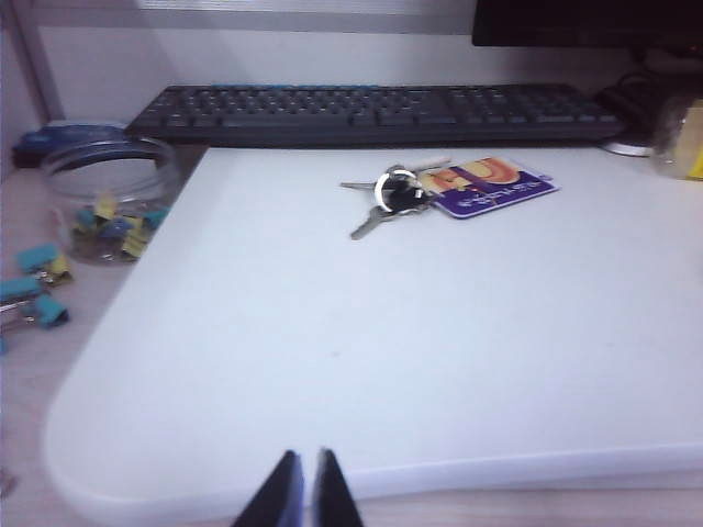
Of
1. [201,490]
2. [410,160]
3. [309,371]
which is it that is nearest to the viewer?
[201,490]

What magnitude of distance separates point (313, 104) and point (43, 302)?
11.25 inches

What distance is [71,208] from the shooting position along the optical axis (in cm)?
37.7

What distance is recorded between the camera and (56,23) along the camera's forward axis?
1.712 ft

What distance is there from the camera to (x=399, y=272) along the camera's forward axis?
300 millimetres

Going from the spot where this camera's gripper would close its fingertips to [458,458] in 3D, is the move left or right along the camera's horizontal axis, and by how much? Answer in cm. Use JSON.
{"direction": "right", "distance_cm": 4.8}

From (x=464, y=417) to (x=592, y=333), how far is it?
0.093m

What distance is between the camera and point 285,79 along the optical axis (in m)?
0.556

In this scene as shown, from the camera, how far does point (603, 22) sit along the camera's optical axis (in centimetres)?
43.5

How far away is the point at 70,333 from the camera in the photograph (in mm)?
319

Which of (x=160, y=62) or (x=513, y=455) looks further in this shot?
(x=160, y=62)

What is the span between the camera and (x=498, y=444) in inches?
8.06

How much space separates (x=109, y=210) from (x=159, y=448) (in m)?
0.236

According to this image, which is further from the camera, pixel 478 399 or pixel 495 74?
pixel 495 74

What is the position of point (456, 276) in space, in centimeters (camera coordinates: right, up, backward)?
(5.7, -0.7, -29.9)

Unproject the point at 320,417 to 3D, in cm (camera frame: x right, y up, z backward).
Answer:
(-1.7, -6.6, -21.3)

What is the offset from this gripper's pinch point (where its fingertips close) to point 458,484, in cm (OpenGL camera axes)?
(4.8, -5.0, -10.4)

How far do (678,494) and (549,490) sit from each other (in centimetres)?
6.4

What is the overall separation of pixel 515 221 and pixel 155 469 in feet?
0.886

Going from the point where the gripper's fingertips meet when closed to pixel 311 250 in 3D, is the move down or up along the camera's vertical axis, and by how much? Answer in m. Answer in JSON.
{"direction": "up", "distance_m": 0.047}

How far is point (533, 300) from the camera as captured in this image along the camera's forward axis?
0.922 ft

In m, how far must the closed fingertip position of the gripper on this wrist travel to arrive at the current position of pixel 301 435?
0.117

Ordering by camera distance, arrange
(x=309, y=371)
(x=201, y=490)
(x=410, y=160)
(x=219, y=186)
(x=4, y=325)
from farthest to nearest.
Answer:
(x=410, y=160)
(x=219, y=186)
(x=4, y=325)
(x=309, y=371)
(x=201, y=490)

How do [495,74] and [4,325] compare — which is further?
[495,74]

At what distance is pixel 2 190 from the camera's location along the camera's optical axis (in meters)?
0.474

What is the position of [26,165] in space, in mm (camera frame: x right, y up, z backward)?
(-345, 103, -518)

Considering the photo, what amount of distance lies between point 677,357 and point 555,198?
167 millimetres
